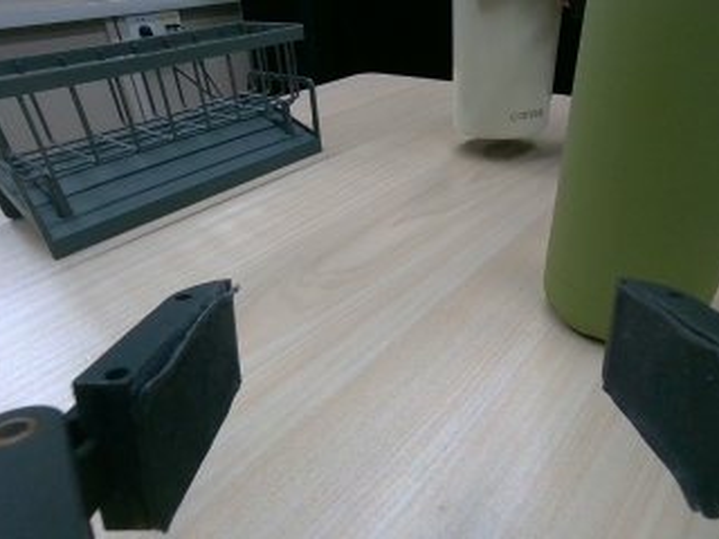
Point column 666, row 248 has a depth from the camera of 17.1cm.
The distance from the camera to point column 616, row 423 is 17.3cm.
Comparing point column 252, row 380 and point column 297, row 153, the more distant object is point column 297, row 153.
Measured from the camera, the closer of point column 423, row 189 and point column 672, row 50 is point column 672, row 50.
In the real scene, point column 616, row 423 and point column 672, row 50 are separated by 12.6cm, point to point.
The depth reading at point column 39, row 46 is 137.6cm.
